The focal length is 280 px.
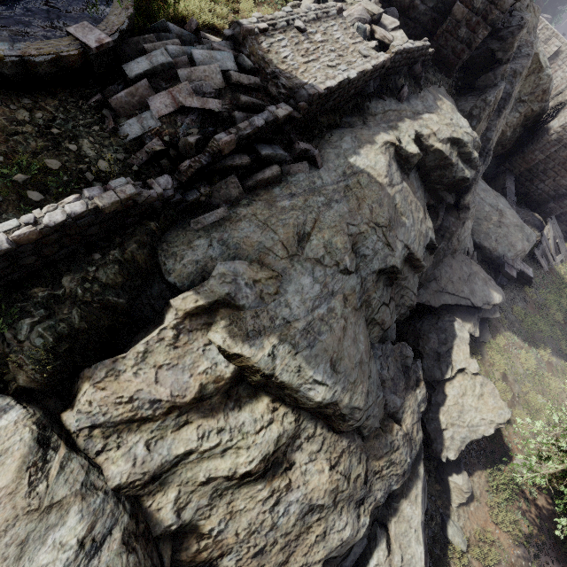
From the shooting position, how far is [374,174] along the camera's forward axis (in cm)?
624

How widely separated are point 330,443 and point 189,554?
2.56 metres

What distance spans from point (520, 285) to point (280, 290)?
2028cm

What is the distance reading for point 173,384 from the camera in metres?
3.63

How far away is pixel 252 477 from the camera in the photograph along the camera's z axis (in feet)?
13.4

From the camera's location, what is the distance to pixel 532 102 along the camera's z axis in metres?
18.2

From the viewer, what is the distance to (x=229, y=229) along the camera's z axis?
14.9 ft

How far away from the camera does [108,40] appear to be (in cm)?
423

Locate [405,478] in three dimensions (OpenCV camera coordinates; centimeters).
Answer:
(270, 433, 628)

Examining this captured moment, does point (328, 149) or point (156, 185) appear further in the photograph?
point (328, 149)

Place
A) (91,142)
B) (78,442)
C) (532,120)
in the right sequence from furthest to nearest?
(532,120) → (91,142) → (78,442)

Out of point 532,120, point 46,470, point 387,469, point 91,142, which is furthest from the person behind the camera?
point 532,120

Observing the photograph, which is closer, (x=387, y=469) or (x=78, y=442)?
(x=78, y=442)

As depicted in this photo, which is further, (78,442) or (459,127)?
(459,127)

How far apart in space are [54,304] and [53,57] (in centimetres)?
340

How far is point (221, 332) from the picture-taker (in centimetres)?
390

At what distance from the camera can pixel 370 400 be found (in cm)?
538

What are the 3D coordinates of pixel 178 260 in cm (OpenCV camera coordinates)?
(-151, -34, 408)

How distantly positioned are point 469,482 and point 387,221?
393 inches

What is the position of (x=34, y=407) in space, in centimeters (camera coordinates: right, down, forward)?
(-275, 138, 313)

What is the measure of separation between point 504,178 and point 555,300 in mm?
9553

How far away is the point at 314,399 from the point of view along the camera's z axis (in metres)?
4.29

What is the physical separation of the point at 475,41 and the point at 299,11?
21.0 ft
